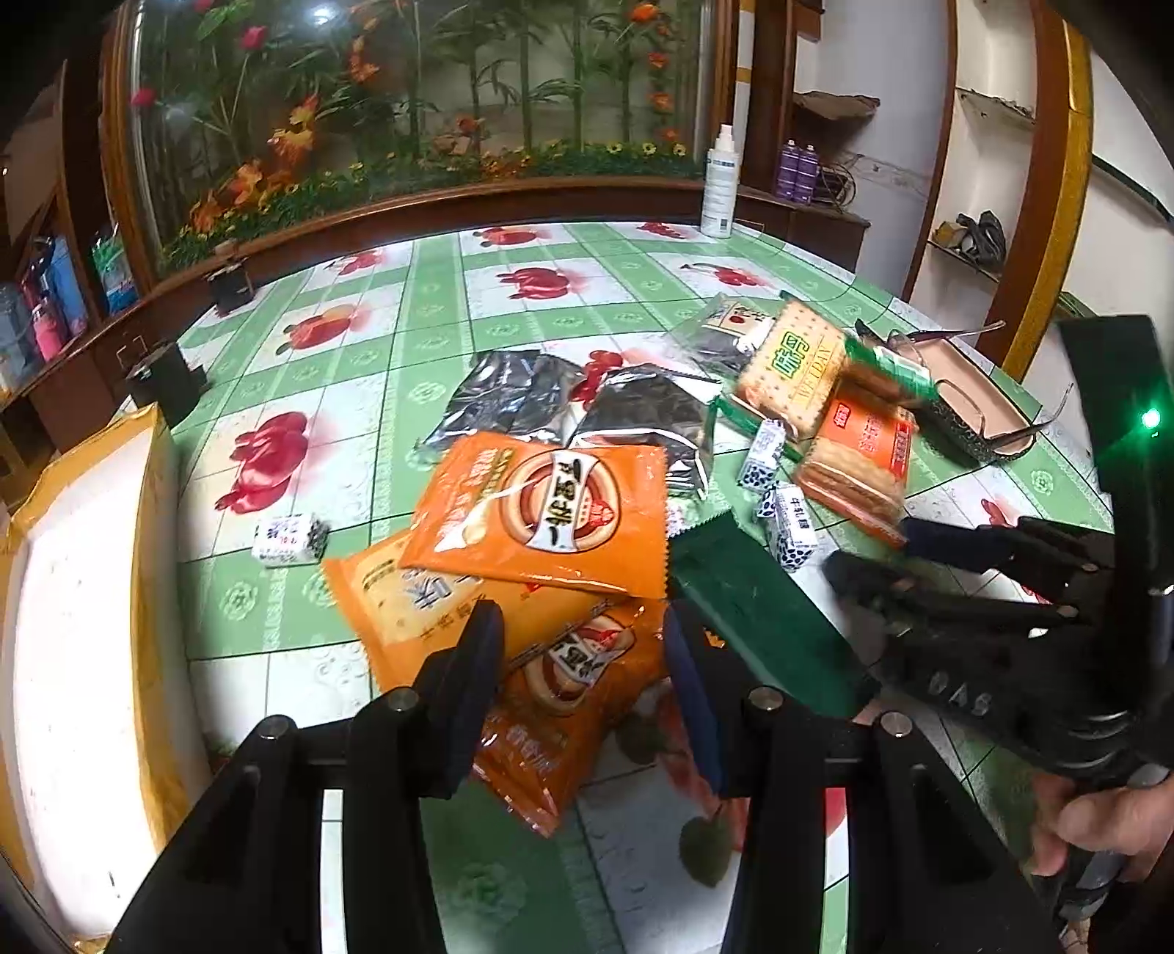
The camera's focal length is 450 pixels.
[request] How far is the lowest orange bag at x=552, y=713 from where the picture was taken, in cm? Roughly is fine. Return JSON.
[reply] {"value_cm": 12}
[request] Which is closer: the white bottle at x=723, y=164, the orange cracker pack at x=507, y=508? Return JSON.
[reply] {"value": "orange cracker pack"}
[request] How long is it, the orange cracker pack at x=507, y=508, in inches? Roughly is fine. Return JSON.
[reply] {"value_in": 3}
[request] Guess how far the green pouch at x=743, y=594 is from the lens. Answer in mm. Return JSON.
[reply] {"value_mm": 157}
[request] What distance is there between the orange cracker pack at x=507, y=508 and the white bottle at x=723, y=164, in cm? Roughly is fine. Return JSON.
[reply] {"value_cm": 59}
